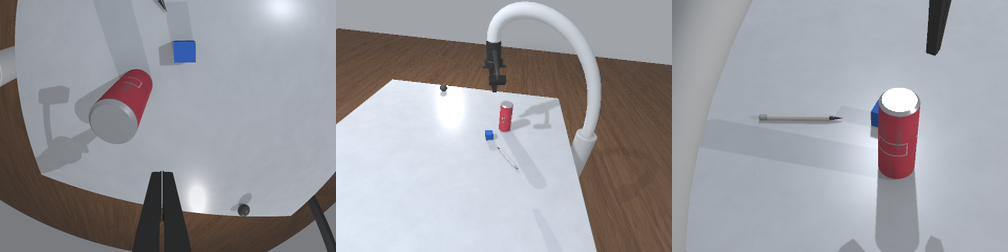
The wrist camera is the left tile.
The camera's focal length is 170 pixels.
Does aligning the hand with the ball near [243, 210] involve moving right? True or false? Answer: True.
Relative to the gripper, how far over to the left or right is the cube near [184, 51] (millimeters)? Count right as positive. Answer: +30
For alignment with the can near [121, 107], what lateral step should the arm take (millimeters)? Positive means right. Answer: -37
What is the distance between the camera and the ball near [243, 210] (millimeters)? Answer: 437
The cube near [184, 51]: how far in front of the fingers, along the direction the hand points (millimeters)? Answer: 148
